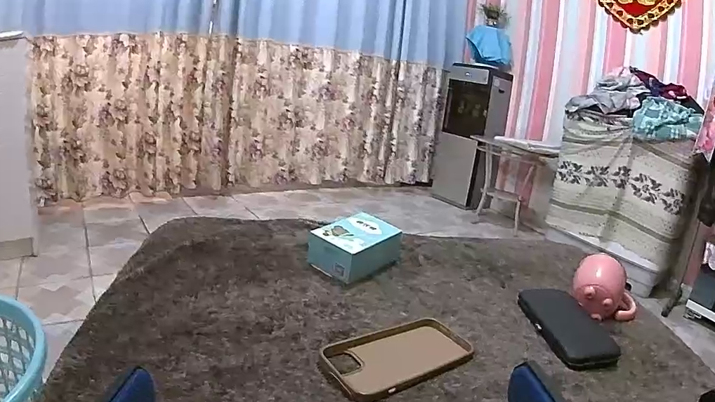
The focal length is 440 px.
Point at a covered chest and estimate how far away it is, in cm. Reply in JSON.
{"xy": [624, 195], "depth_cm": 184.5}
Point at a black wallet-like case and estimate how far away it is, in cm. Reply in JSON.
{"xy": [569, 327], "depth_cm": 44.8}
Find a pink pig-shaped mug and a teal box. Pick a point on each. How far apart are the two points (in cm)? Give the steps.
Pink pig-shaped mug: pixel (602, 290), depth ≈ 48.2 cm
Teal box: pixel (352, 246), depth ≈ 52.9 cm
Offset across the image ≈ 33.0 cm
Depth offset = 52.9 - 48.2 = 4.7 cm
Distance = sqrt(offset across the image^2 + depth offset^2) = sqrt(33.0^2 + 4.7^2) = 33.3 cm
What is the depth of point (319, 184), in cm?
295.7
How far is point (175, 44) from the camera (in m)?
2.08
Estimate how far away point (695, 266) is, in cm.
174.2
